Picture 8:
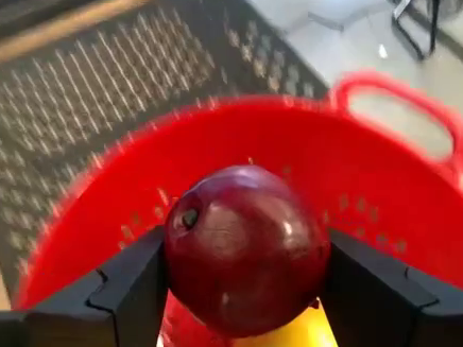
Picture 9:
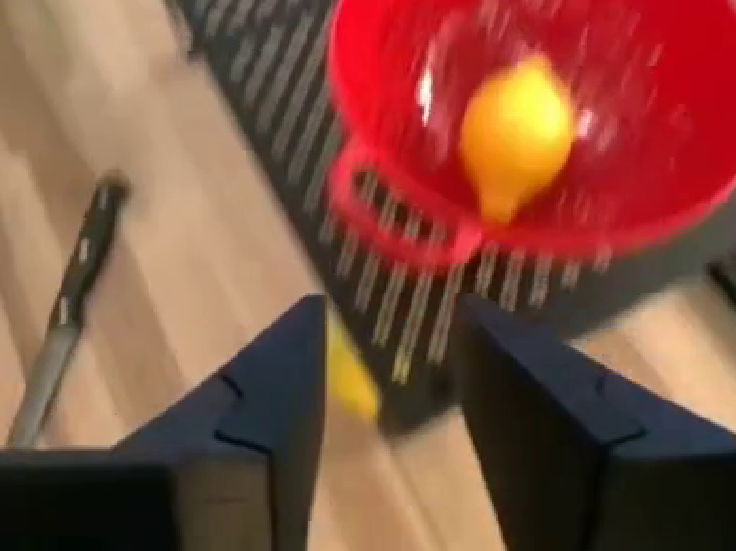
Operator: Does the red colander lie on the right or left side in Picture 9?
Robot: right
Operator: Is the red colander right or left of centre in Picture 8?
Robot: right
